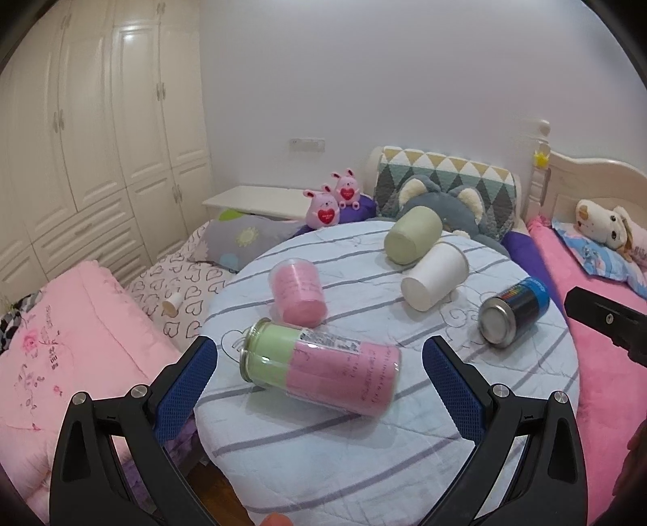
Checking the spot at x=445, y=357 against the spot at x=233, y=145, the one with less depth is the spot at x=445, y=357.
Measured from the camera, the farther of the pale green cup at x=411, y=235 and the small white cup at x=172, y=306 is the small white cup.
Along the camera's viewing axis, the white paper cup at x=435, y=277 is 29 centimeters out.
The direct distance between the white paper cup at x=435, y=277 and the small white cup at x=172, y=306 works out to 99 centimeters.
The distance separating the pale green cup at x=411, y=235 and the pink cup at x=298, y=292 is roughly 21 centimeters.
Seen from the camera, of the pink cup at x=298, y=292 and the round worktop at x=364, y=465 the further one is the pink cup.
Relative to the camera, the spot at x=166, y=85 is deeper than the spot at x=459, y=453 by 105 centimeters.
